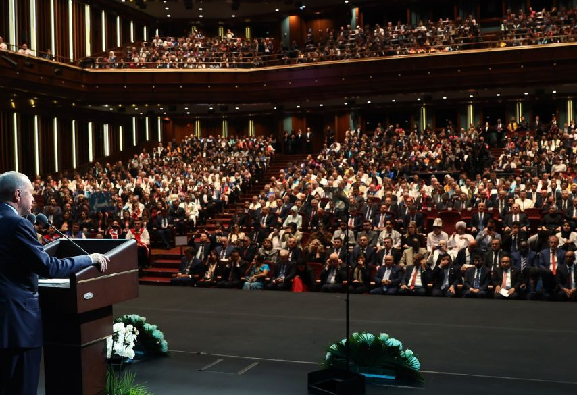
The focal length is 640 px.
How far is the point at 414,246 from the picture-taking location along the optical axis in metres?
9.03

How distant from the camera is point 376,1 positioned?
22425 mm

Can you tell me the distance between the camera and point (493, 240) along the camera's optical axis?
26.8ft

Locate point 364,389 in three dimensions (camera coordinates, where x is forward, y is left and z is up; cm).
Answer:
(373, -45, -113)

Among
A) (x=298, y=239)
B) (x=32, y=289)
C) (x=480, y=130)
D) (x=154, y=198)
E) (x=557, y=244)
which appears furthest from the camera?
(x=480, y=130)

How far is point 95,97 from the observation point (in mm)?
19753

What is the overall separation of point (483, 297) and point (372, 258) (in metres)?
1.84

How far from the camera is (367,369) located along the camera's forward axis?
400cm

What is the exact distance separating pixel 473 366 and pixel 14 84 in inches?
611

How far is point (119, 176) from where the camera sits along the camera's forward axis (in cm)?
1677

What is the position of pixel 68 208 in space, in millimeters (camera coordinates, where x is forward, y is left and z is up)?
(13791, 4750, -250)

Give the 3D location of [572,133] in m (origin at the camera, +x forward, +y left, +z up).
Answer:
(14.78, -6.53, 1.47)

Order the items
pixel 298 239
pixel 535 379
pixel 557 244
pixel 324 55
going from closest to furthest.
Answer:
pixel 535 379
pixel 557 244
pixel 298 239
pixel 324 55

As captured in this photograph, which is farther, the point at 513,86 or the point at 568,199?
the point at 513,86

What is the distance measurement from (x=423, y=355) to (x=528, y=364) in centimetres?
70

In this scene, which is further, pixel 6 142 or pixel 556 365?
pixel 6 142

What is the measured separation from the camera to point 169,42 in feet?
72.1

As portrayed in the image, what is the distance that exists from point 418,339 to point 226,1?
1982 cm

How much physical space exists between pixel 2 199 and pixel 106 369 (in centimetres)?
86

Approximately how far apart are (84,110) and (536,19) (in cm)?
1460

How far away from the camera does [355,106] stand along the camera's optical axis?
2179 centimetres

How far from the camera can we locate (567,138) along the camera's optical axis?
564 inches
